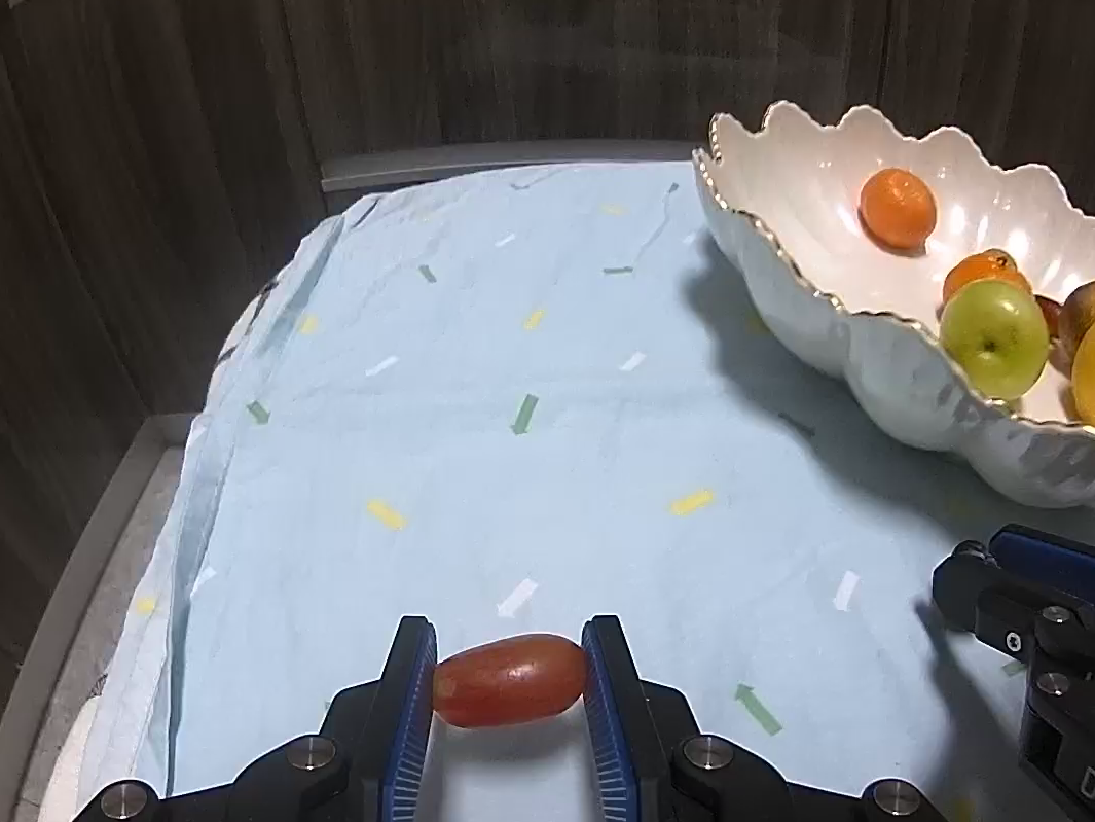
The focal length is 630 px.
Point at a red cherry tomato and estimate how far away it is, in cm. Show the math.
Position in the image: (523, 677)
Opposite edges: (501, 640), (517, 723)
Apparent size = √((517 - 501)² + (723 - 640)²) = 85 px
Actual size ≈ 1.5 cm
Distance = focal length × actual size / apparent size = 630 × 1.5 / 85 = 11.1 cm
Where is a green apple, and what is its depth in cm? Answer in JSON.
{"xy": [991, 329], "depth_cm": 17.6}
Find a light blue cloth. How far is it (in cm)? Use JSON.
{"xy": [695, 487], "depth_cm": 19.0}
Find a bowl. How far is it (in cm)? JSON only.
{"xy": [774, 200], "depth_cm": 26.9}
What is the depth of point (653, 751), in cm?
7.6
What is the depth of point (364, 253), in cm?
30.3
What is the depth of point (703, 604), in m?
0.163
